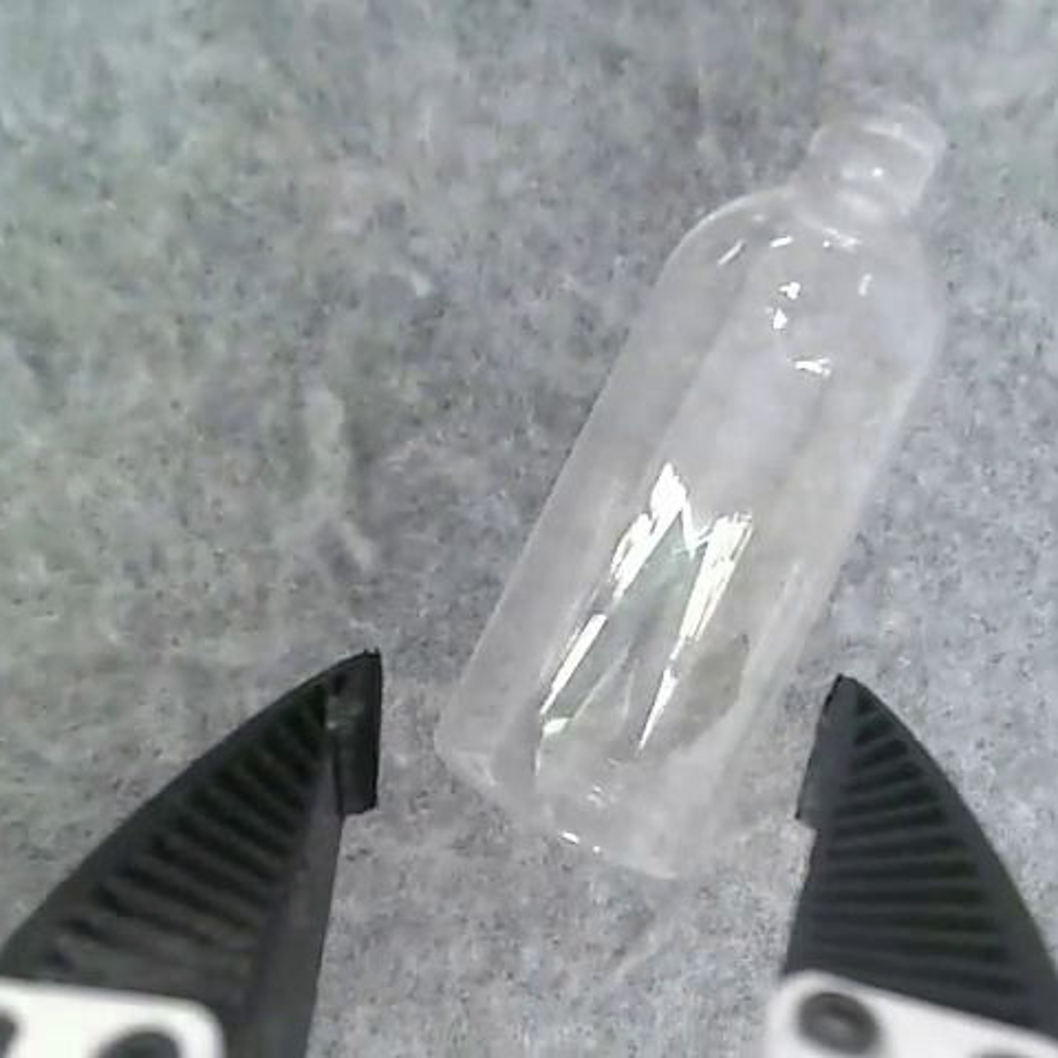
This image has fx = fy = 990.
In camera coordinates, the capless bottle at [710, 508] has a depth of 7 inches.
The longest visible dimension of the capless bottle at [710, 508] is 6 inches.
